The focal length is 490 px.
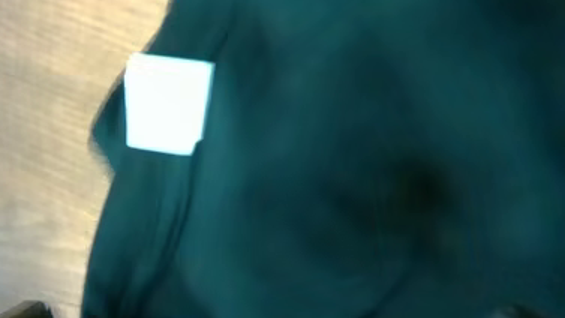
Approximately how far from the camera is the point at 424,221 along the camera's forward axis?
186 mm

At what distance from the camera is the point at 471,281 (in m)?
0.186

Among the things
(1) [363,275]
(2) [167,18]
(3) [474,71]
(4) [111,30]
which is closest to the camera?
(3) [474,71]

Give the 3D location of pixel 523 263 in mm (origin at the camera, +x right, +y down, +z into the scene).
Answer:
(88, 38, 179)

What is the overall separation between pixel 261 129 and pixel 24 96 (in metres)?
0.167

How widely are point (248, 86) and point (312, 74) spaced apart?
0.088 ft

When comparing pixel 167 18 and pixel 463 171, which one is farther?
pixel 167 18

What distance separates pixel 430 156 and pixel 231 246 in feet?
0.286

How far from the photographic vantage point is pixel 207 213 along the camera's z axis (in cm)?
20.4

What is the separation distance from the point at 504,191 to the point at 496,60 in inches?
1.83

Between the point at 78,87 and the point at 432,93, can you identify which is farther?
the point at 78,87

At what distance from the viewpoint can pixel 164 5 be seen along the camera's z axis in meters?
0.230

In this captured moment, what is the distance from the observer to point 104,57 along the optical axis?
25.0 cm

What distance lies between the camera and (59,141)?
275mm

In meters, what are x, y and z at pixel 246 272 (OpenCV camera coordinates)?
(-0.015, 0.047, 0.201)

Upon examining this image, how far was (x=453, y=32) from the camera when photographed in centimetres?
17.3

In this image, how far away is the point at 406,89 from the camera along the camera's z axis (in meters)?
0.179

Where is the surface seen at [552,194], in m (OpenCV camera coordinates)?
(0.095, 0.012, 0.172)

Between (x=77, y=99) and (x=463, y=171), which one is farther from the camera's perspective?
(x=77, y=99)

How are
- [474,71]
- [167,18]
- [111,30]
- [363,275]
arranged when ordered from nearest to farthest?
[474,71]
[363,275]
[167,18]
[111,30]

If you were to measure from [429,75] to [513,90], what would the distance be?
0.094ft

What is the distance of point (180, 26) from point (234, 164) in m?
0.065

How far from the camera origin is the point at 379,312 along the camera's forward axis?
0.193 meters
